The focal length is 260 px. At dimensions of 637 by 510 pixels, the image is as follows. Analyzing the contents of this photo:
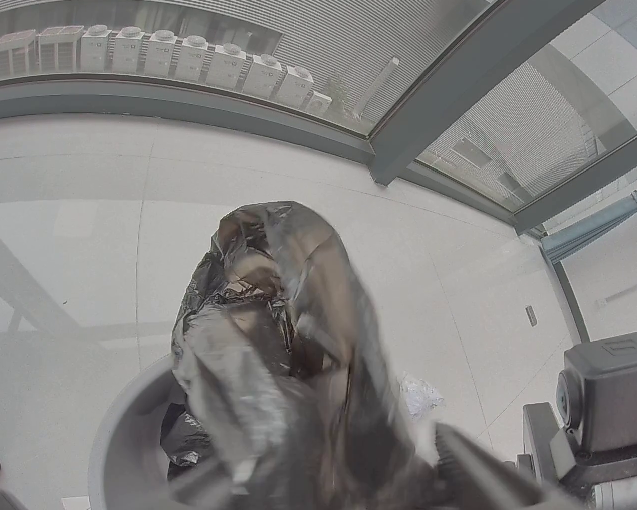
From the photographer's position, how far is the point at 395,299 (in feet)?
2.06

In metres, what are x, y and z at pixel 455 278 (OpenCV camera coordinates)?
(0.469, 0.073, 0.819)

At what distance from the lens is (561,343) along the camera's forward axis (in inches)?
49.37

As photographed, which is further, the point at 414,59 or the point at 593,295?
the point at 593,295

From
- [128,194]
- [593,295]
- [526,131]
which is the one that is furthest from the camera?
[593,295]

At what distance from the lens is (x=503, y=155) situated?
1.02m

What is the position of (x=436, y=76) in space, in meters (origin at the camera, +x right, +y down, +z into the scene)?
(0.316, -0.520, 0.630)

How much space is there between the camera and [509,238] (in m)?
1.40

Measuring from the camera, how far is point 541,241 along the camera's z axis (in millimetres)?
1887

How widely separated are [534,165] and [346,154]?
110.5 centimetres

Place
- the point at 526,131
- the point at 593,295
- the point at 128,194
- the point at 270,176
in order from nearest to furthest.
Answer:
the point at 128,194 < the point at 270,176 < the point at 526,131 < the point at 593,295

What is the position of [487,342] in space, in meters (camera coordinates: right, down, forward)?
(0.584, 0.291, 0.754)

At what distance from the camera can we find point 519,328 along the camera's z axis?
0.95 metres

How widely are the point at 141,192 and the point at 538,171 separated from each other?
173.9 cm

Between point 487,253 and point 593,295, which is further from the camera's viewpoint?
point 593,295

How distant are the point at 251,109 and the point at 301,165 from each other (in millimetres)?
199

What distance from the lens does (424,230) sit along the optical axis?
858mm

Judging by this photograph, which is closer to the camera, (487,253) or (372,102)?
(372,102)

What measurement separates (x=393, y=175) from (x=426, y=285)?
0.37 meters

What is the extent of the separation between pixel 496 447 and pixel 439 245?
0.70 metres

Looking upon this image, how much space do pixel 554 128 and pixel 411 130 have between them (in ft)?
2.76

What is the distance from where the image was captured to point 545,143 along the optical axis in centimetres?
95.1

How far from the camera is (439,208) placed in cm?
100.4
